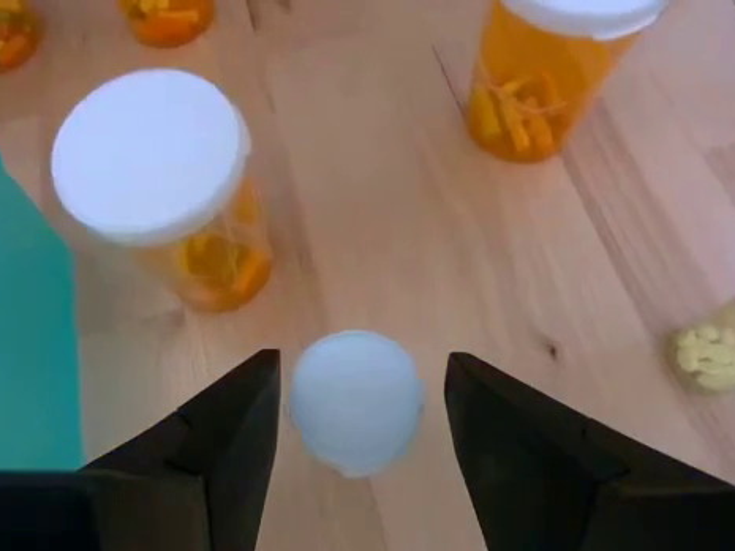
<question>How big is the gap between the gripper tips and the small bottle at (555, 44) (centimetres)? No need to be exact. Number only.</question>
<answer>10</answer>
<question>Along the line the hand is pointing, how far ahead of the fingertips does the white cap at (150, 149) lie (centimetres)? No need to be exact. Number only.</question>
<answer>3</answer>
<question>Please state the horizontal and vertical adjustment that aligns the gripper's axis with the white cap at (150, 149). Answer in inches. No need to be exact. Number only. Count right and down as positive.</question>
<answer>(-2, -2)</answer>
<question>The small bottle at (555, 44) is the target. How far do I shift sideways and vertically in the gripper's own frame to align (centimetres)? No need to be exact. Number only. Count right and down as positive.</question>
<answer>(5, -7)</answer>
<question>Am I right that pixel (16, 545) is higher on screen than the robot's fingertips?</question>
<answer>no</answer>
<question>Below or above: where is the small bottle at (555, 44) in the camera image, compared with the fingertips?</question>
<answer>above</answer>
